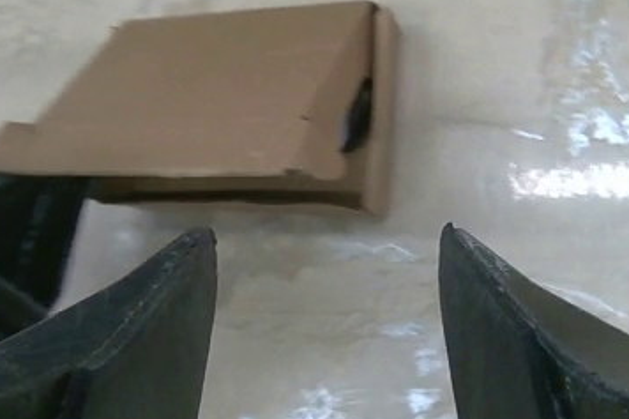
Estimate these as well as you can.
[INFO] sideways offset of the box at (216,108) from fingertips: 4 cm left.
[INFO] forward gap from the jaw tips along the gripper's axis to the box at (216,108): 8 cm.
